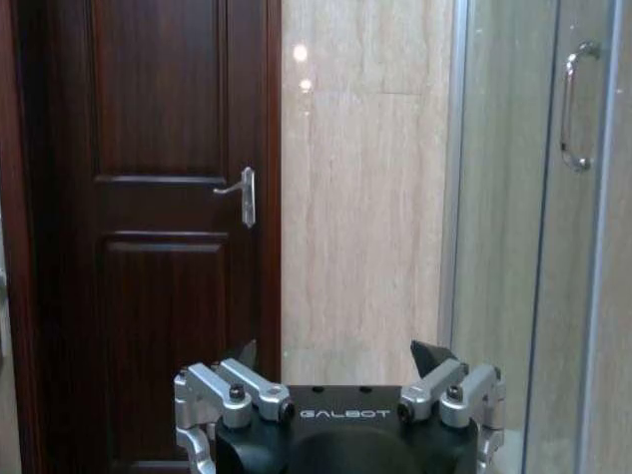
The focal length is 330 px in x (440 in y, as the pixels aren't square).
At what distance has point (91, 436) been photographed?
1.079 m

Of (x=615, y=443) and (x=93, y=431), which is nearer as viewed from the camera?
(x=615, y=443)

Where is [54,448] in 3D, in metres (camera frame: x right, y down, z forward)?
(-0.830, 0.504, 1.021)

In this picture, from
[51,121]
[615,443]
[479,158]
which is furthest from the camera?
[51,121]

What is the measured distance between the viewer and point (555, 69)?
0.583 m

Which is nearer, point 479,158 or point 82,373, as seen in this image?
point 479,158

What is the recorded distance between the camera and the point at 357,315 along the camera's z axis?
3.178 feet

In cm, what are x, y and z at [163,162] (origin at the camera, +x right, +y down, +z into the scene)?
(-48.5, -17.9, 103.0)

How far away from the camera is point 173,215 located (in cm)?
103.7

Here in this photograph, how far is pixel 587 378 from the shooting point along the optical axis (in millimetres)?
522

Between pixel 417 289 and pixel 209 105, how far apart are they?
0.776 meters

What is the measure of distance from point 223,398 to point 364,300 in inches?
34.03

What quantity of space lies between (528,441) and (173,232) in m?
1.014

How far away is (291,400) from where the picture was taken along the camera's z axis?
127 mm

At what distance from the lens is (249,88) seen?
1022 millimetres

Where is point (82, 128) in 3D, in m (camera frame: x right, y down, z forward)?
(-0.733, -0.256, 1.017)

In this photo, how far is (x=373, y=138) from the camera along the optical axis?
3.107 feet

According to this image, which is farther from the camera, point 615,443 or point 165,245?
point 165,245

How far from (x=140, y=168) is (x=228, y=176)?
0.279 metres

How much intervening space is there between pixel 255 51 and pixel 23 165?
27.71 inches

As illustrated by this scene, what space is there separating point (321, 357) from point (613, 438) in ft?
2.131

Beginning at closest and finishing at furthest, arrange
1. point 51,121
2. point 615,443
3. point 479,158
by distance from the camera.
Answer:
point 615,443
point 479,158
point 51,121

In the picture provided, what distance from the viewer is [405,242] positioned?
0.962m
